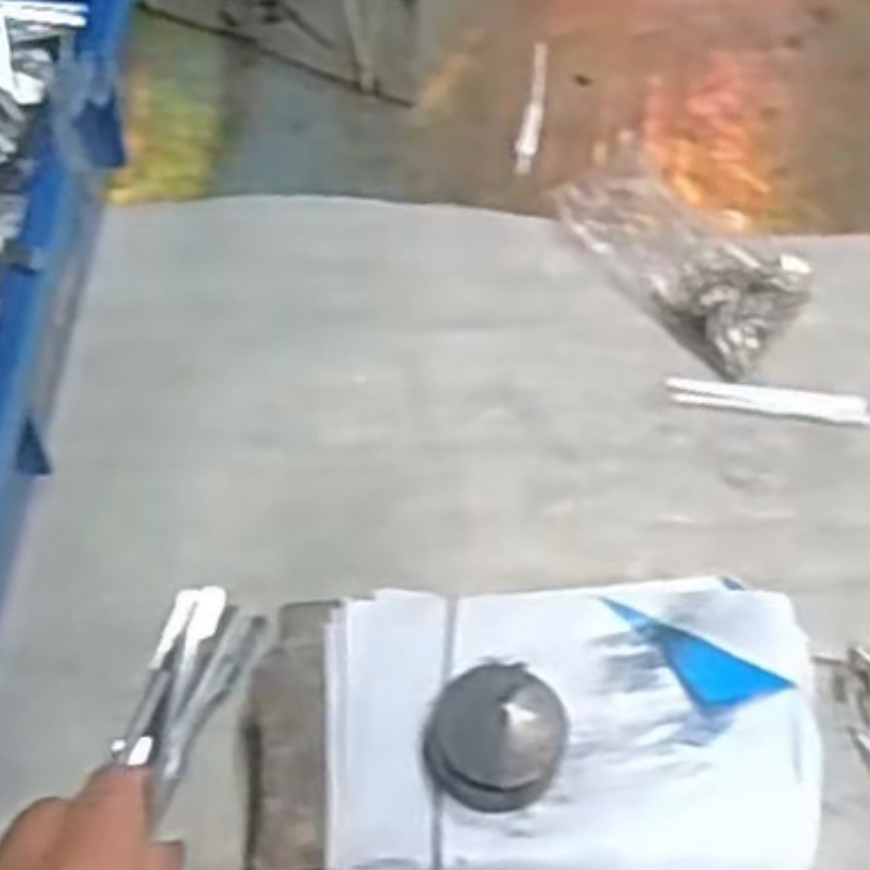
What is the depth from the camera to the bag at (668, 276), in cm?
54.9
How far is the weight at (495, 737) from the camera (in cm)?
42.6
